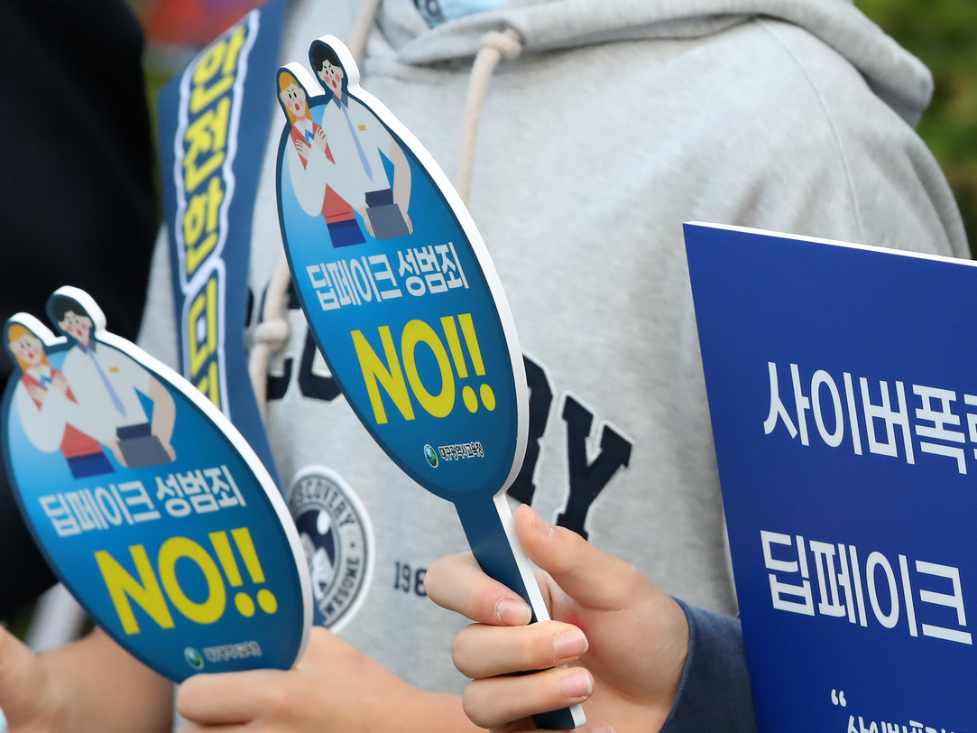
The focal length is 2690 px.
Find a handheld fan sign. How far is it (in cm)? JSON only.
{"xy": [404, 303], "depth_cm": 102.9}
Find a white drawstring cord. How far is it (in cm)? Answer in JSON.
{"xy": [480, 92], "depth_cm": 125.7}
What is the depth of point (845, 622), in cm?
104.4
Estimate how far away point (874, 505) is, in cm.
101.4
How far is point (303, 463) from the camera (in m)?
1.303
